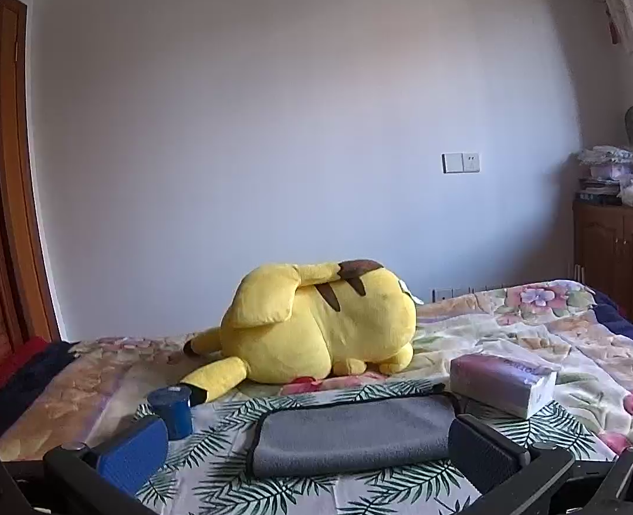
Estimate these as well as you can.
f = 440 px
From this vantage point, how far off is the spot at pixel (x=339, y=269)? No need to be exact. Tell me briefly.
Depth: 3 feet.
Tell me if the spot at pixel (x=358, y=286) is beyond 1.6 feet from the camera.
yes
I need the actual distance from the spot at pixel (x=125, y=69) to the spot at pixel (x=358, y=286), not the on-screen one. No need to be exact. Tell me briefly.
About 5 feet.
Guess how far the spot at pixel (x=292, y=222) is from the lens. No need to be exact. Answer in a sentence.
It's 6 feet away.
